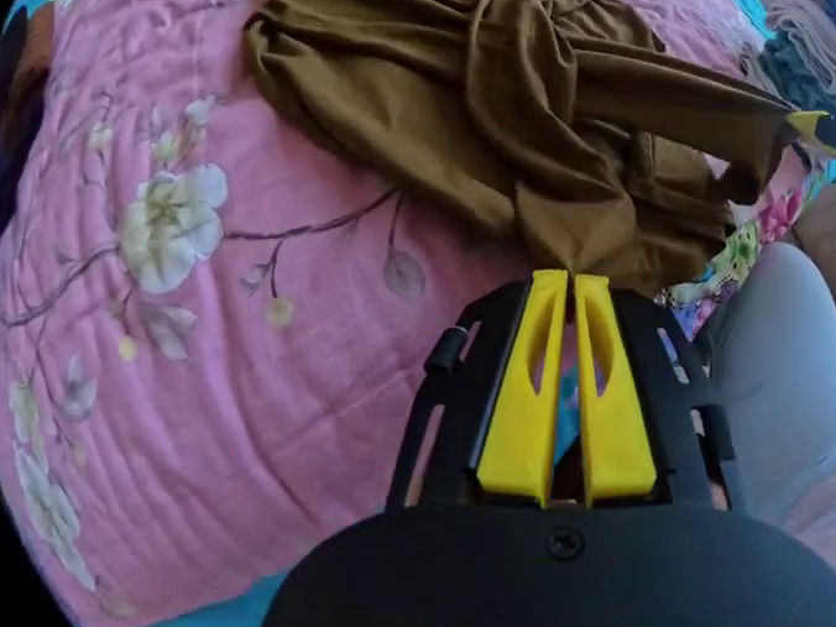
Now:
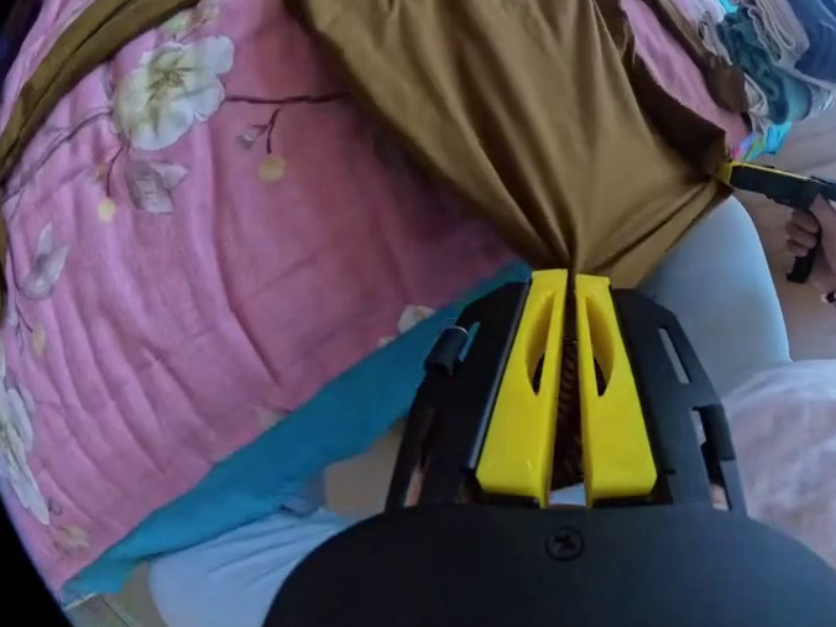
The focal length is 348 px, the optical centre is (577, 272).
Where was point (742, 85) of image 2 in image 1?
[795, 120]
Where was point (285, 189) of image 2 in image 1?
[295, 335]
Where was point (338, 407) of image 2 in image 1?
hidden
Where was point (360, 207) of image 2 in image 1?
[377, 350]
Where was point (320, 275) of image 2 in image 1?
[343, 424]
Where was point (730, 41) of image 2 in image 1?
[775, 72]
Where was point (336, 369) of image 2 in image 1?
[372, 509]
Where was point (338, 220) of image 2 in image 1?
[355, 367]
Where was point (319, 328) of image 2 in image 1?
[349, 475]
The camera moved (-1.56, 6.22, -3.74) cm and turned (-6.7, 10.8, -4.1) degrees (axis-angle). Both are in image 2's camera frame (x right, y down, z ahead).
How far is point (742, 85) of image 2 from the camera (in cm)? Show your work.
Same point in image 1: (795, 120)
Lens distortion: too large to triangulate
Estimated depth ≈ 61.6 cm
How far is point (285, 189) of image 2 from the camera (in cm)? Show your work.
Same point in image 1: (295, 335)
Lens distortion: too large to triangulate
Estimated depth ≈ 17.8 cm
